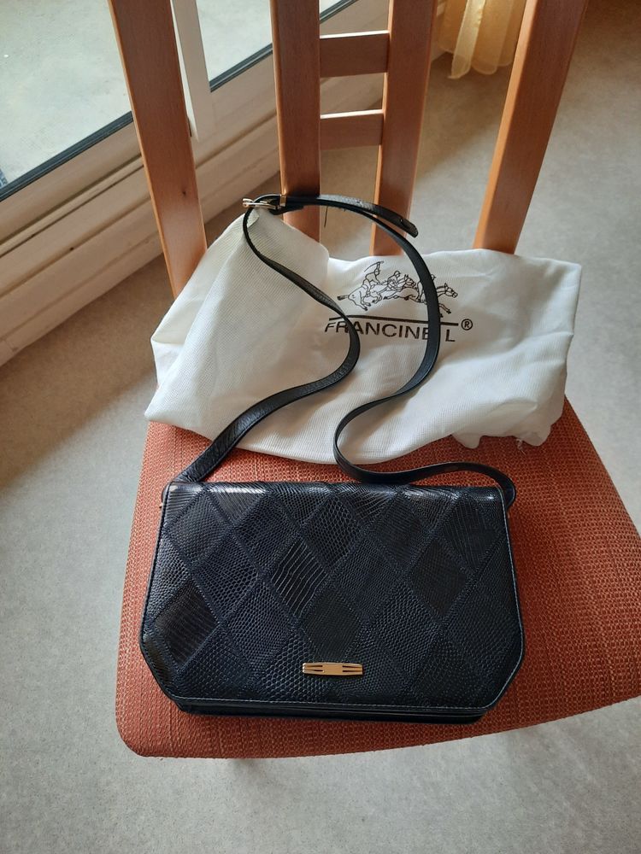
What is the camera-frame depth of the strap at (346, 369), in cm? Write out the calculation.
Edge pixels: (176, 479), (509, 479)
True size parallel to the image plane ~ 29.6 cm
Apparent size = 509 - 176 = 333 px
Focal length ~ 620 px
Depth = focal length * true size / apparent size = 620 * 29.6 / 333 = 55.1 cm
